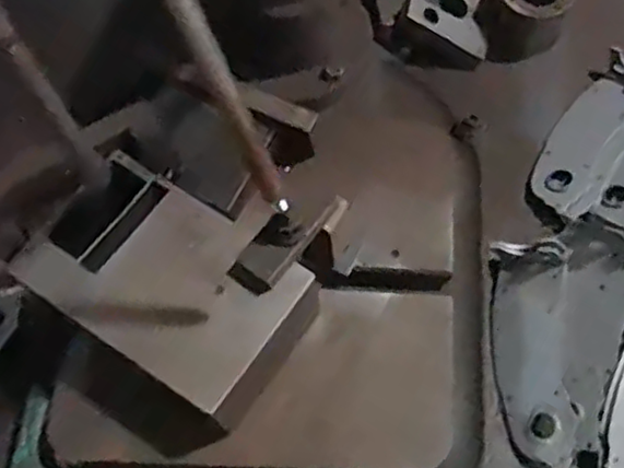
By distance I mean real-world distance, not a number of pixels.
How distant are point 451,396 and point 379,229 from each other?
5.82 inches

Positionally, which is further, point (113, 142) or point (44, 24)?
point (44, 24)

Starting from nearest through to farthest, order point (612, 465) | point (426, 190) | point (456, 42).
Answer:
point (612, 465), point (426, 190), point (456, 42)

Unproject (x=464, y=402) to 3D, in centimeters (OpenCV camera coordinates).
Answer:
(12.1, 13.2, 56.7)

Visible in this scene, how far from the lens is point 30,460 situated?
59.4 centimetres

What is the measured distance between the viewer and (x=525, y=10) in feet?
2.344

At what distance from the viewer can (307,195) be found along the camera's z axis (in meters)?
0.619

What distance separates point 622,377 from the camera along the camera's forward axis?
1.898 feet

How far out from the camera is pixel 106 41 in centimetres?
81.7

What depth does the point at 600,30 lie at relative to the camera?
81.4 centimetres

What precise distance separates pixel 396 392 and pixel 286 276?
131 millimetres

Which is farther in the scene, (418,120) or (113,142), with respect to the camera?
(418,120)

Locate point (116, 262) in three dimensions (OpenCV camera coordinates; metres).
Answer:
(-0.134, 0.020, 0.534)

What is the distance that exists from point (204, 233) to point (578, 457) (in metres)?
0.344

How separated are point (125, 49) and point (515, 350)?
52.6 cm

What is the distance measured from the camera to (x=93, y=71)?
2.706ft

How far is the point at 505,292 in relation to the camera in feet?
2.115

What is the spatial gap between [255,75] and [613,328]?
0.365 metres

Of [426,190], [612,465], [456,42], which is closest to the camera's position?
[612,465]

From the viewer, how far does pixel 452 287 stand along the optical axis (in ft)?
1.970

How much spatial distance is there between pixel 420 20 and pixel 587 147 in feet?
0.681

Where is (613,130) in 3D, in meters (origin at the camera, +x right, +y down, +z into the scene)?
(0.296, -0.101, 0.693)
